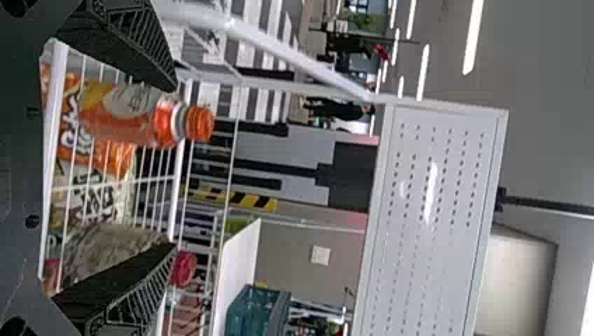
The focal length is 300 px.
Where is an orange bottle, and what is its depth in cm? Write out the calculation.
Location: (140, 115)
Endpoints: (81, 106), (213, 124)
Span in pixels = sqrt((213 - 81)**2 + (124 - 106)**2) = 133 px
Physical span ~ 13.3 cm
Distance = focal length * physical span / span in pixels = 300 * 13.3 / 133 = 30.0 cm
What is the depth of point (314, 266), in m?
2.183
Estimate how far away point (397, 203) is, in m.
0.493
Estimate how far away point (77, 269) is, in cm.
31.1
